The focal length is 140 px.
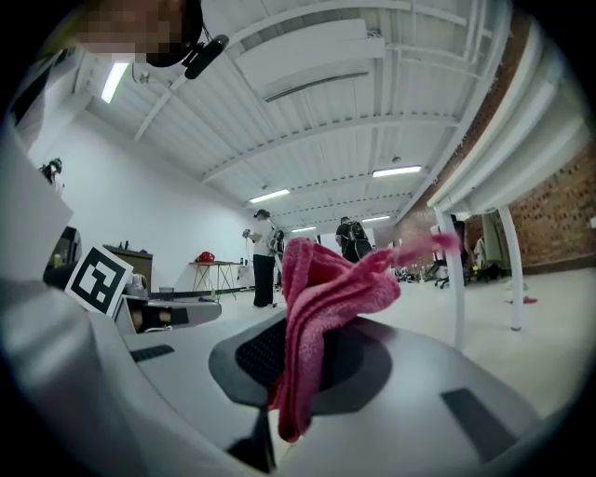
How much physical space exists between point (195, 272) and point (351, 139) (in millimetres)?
4191

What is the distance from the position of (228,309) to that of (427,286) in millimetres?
3308

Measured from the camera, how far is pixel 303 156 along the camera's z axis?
8.899ft

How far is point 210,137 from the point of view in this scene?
6.517ft

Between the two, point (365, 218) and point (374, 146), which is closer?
point (374, 146)

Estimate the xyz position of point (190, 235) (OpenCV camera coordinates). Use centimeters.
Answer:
(-243.3, -7.3, 259.1)

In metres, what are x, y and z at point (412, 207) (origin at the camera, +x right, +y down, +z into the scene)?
(3.706, -1.060, 4.005)

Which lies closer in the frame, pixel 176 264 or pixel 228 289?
pixel 176 264

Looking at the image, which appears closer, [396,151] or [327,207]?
[396,151]

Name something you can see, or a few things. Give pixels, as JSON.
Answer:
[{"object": "cloth", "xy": [320, 293]}]

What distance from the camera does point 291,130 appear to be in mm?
2138

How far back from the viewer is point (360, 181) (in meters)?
3.353

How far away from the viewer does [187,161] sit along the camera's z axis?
2363 mm

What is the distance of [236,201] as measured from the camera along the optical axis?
4049 millimetres

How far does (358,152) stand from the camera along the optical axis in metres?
2.599

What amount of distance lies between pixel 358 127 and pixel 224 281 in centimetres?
433.3

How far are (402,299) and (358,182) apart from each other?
9.537 ft

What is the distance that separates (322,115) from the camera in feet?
6.055
